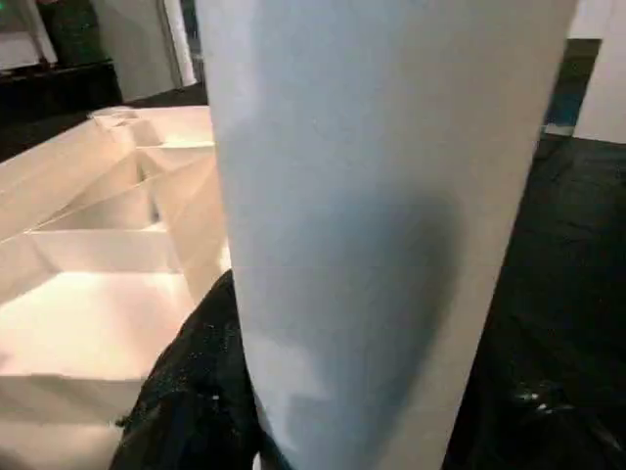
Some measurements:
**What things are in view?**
White tapered cylinder, white compartment tray, shiny black material, dark surface

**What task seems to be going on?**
Handling a white, cup-like or tube-like object

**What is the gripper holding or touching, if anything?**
It seems to be holding a pale, smooth, tapered object like a cup or tube, though the contact isn't clear.

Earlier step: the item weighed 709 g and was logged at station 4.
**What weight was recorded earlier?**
The recorded weight was 709 g.

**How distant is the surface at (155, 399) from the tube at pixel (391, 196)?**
5.6 cm

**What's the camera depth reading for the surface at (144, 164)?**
37.0 cm

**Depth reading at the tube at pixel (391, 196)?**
4.4 cm

